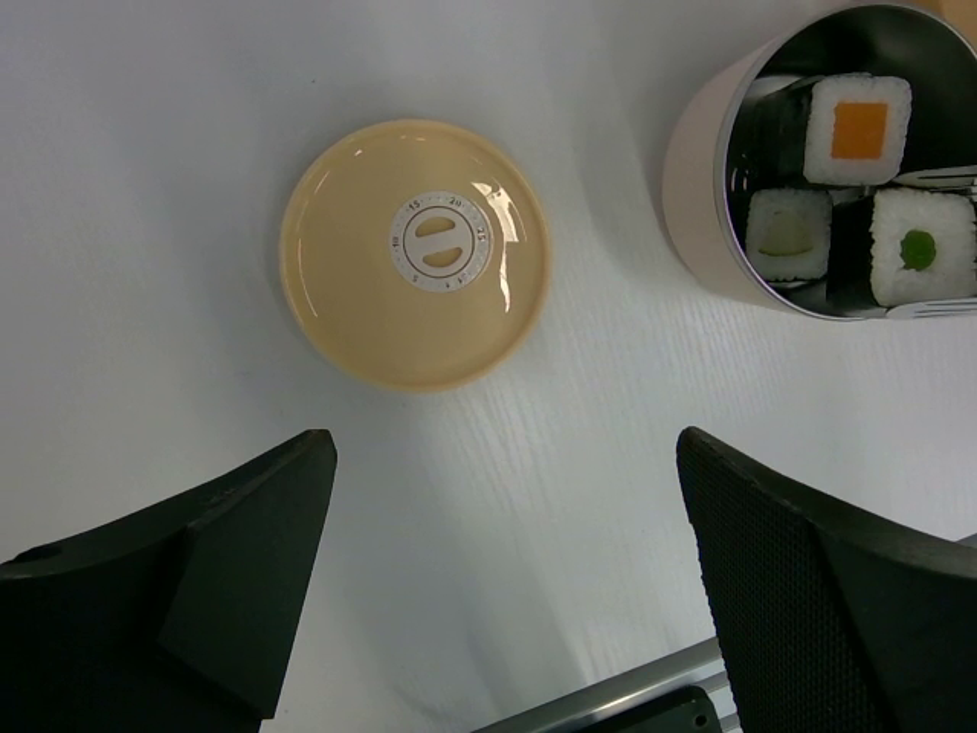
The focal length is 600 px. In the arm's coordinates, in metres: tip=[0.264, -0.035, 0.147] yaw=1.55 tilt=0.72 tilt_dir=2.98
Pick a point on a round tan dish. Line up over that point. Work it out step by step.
Round tan dish: pixel (415, 240)
Spot straight below the gripper: (468, 367)
Error right in the picture ≈ -0.022 m
Error up in the picture ≈ 0.057 m
Picture right, in the arm's axes = (cos(yaw), sin(yaw)) = (cos(1.55), sin(1.55)) = (0.021, 1.000)
Picture up, in the arm's axes = (-sin(yaw), cos(yaw)) = (-1.000, 0.021)
Move = error right · picture right + error up · picture up = -0.022 · (0.021, 1.000) + 0.057 · (-1.000, 0.021) = (-0.057, -0.021) m
Target = tip + move = (0.264, -0.035) + (-0.057, -0.021) = (0.207, -0.056) m
Distance to move = √((-0.057)² + (-0.021)²) = 0.061 m
Already lined up (within 0.02 m)? 0.061 ≥ 0.02, so no
